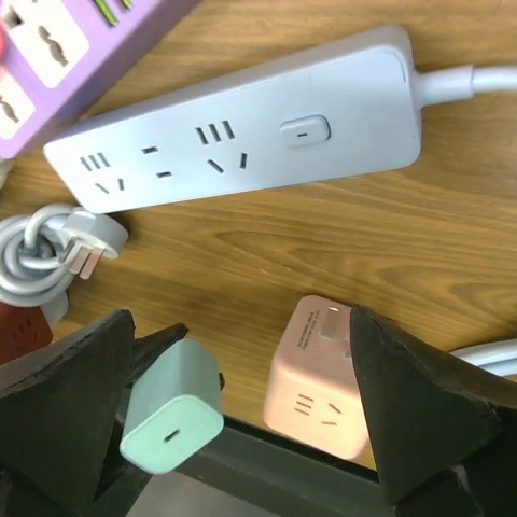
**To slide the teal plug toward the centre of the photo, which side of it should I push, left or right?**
left

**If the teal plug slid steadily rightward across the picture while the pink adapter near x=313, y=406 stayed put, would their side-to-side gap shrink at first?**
yes

